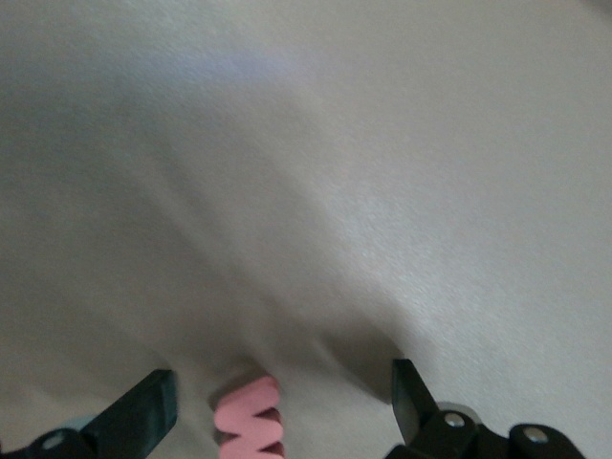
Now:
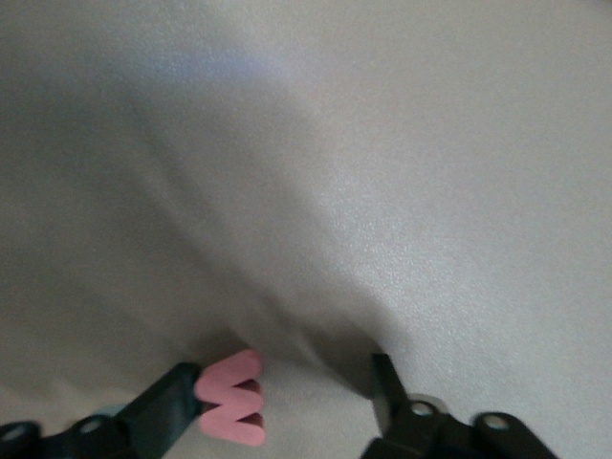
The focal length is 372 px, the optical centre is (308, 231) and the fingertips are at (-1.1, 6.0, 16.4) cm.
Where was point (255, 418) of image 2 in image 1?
[277, 447]
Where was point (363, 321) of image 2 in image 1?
[382, 325]
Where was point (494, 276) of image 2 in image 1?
[512, 279]
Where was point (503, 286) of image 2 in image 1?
[521, 289]
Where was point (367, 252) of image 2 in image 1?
[381, 256]
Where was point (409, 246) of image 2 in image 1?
[424, 248]
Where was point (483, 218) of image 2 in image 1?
[498, 221]
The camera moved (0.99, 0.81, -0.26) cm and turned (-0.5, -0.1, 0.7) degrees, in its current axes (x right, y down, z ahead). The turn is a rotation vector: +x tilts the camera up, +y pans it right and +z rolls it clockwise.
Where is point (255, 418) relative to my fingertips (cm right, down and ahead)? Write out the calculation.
Match in image 1: (277, 447)
Lens distortion: small
With the camera's turn undone = (277, 447) rotated by (0.5, 0.1, -0.7) degrees = (280, 443)
Parallax in x = 280 - 255 = 25 px
Pixels from centre = 280 - 308 = -28 px
Depth = (focal length * move right - pixels from centre * move ahead) / parallax = (372 * 0.99 - (-28) * (-0.26)) / 25 = (368.28 - 7.28) / 25 = 361 / 25 = 14.4 cm
Right of the camera = (x - centre x) * depth / focal length = (255 - 308) * 14.4 / 372 = -2.1 cm
Down from the camera = (y - centre y) * depth / focal length = (418 - 231) * 14.4 / 372 = 7.2 cm
From the fingertips = (right, down, depth) - fingertips = (-2.1, 7.2, 14.4) - (-1.1, 6.0, 16.4) = (-1.0, 1.2, -2.0) cm
Would the fingertips close on that exact spot? maybe
